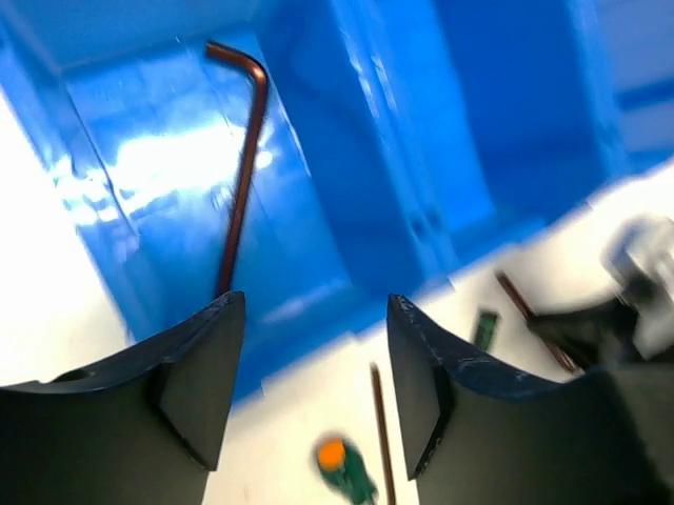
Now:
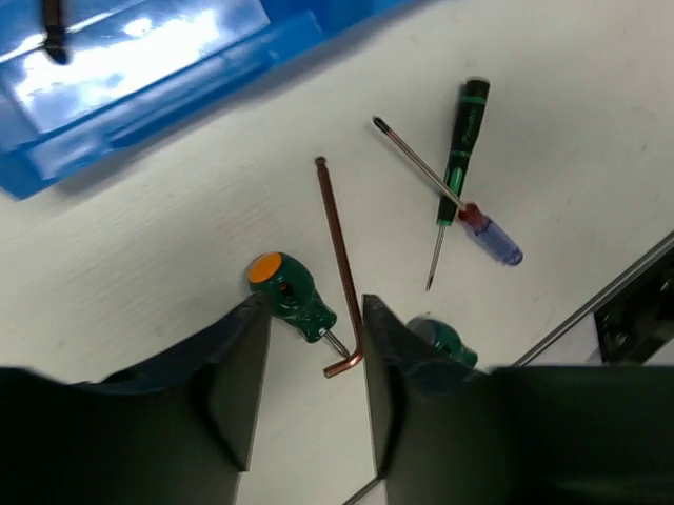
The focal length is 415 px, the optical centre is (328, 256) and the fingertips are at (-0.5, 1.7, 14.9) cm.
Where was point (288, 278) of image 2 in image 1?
[348, 466]
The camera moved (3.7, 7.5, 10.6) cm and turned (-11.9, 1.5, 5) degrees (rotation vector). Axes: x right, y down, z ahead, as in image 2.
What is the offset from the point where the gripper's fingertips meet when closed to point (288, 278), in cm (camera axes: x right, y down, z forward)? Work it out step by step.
Match in image 1: (348, 466)
Lens distortion: small
Corrected for the turn = (348, 466) rotated by (11.9, -1.5, -5) degrees = (349, 365)
Disparity in y = 365 − 278 = 87 px
Pixels from centre = 365 − 256 = 109 px
Depth = (focal length × move down − pixels from centre × move ahead) / disparity = (415 × 7.5 − 109 × 10.6) / 87 = (3112.5 − 1155.4) / 87 = 1957.1 / 87 = 22.5 cm
Right of the camera = (x − centre x) × depth / focal length = (288 − 328) × 22.5 / 415 = -2.2 cm
Down from the camera = (y − centre y) × depth / focal length = (278 − 256) × 22.5 / 415 = 1.2 cm
From the fingertips = (right, down, depth) − fingertips = (-2.2, 1.2, 22.5) − (-0.5, 1.7, 14.9) = (-1.7, -0.5, 7.6) cm
Between the fingers? no
